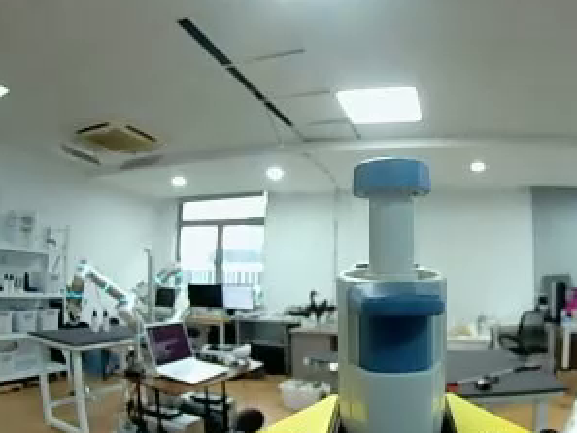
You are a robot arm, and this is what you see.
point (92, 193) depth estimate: 5071 millimetres
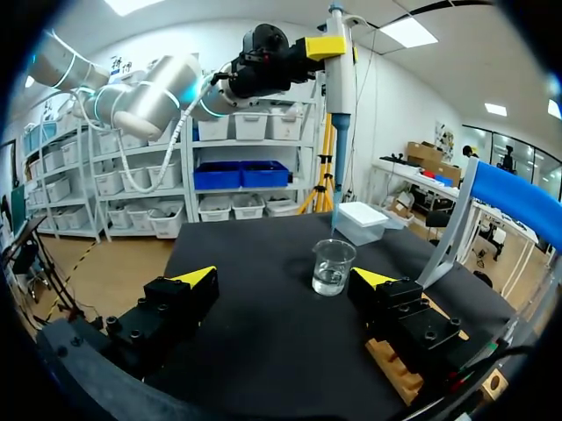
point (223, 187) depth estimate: 1546 millimetres
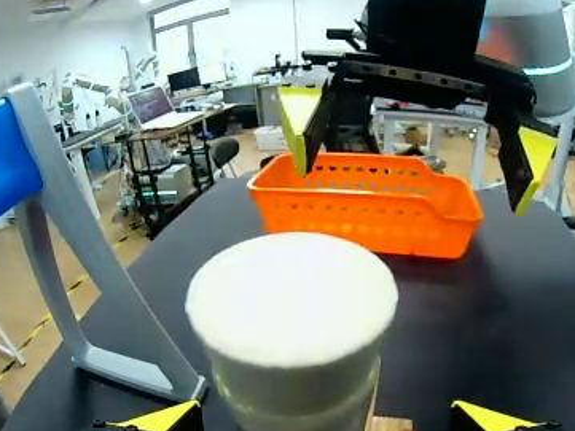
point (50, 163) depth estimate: 171 millimetres
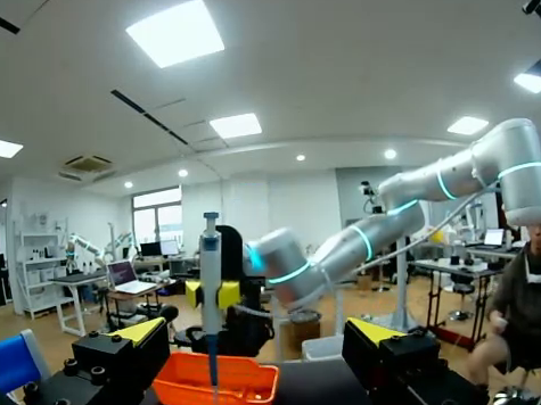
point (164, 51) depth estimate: 1488 millimetres
